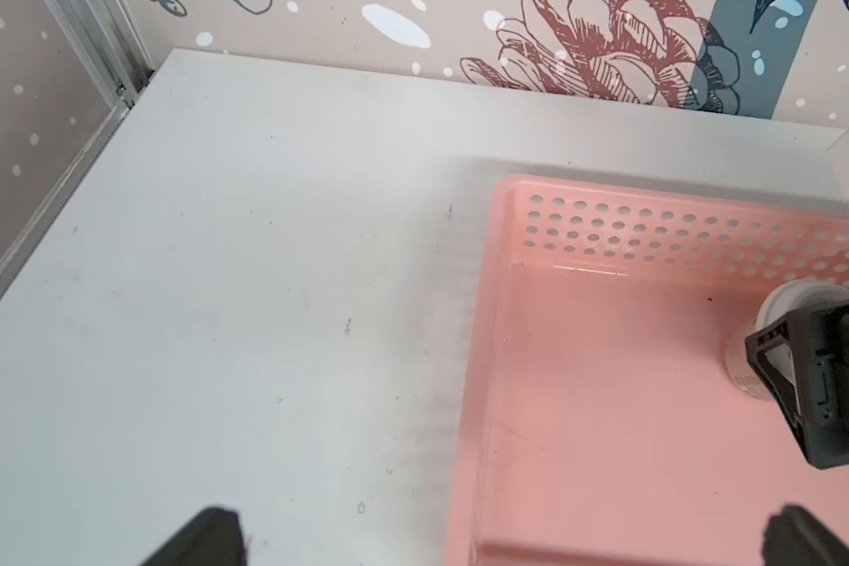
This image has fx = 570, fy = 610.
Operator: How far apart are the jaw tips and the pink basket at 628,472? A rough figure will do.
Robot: 28 centimeters
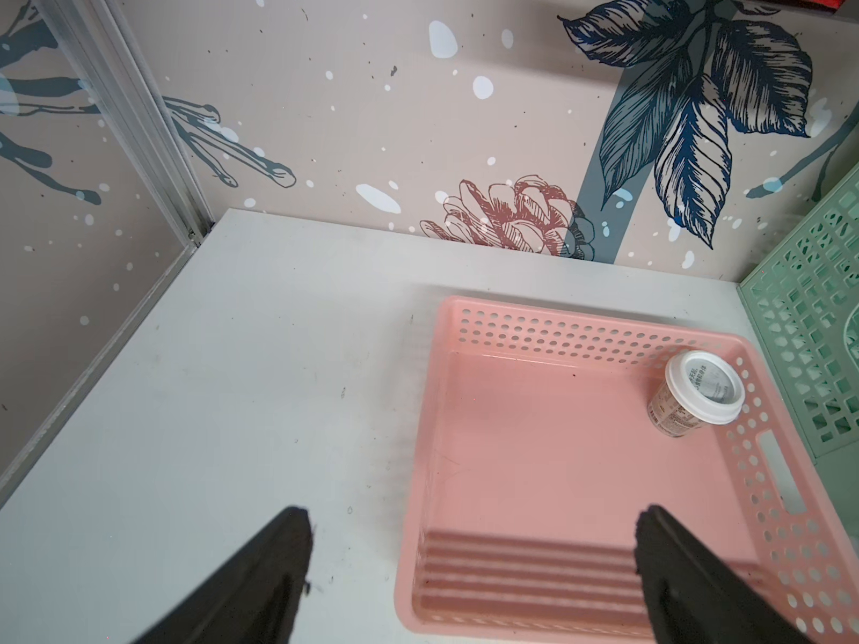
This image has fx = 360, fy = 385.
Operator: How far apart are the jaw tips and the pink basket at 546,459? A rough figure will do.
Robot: 30 centimeters
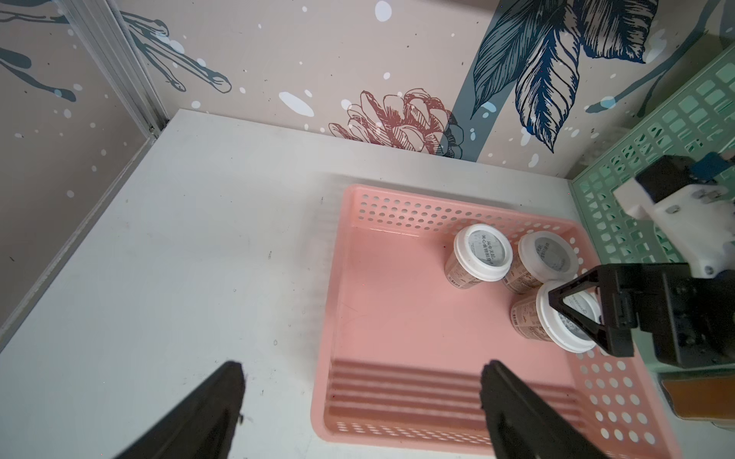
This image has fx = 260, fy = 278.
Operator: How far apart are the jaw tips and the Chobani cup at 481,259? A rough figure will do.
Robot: 27 centimeters
